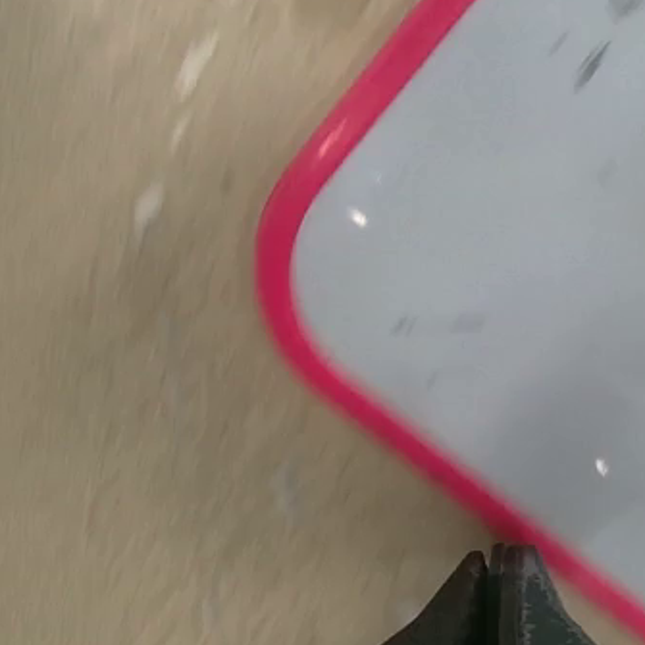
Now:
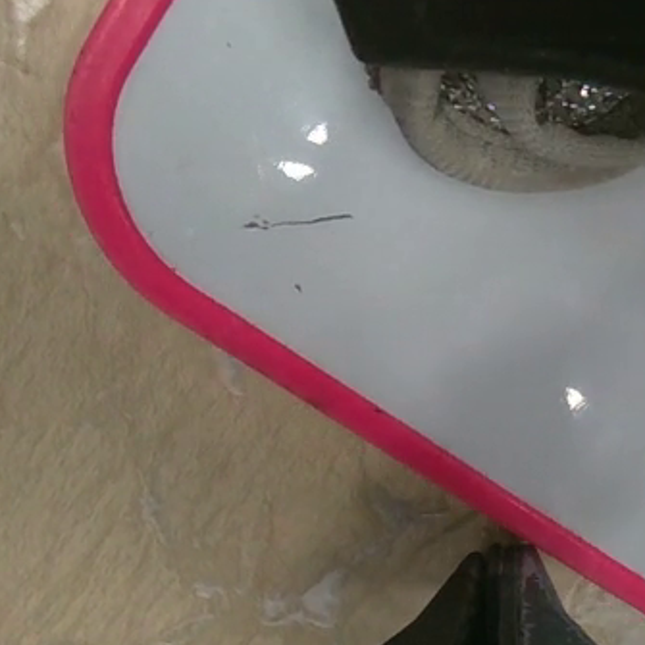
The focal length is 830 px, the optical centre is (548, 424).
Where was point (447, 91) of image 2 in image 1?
moved
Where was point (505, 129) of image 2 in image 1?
moved
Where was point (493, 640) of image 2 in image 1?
on the gripper
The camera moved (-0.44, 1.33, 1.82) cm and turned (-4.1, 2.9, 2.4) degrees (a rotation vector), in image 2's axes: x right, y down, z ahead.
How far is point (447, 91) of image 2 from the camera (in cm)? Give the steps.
Match in image 1: it moved, so can't triangulate
Estimated depth: about 9.9 cm
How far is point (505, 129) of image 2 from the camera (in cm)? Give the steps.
Match in image 1: it moved, so can't triangulate
Estimated depth: about 10.0 cm
